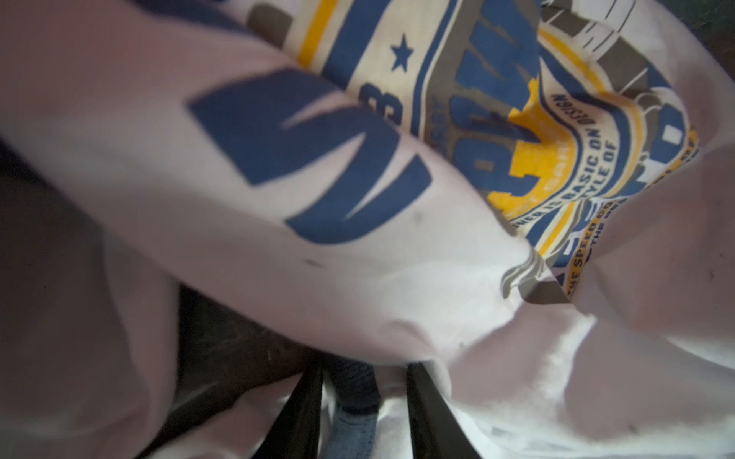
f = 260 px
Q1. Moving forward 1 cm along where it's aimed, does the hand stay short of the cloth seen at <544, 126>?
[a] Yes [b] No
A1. a

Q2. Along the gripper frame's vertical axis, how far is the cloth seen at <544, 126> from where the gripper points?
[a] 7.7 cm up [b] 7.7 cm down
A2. a

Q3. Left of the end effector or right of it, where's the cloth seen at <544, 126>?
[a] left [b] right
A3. b

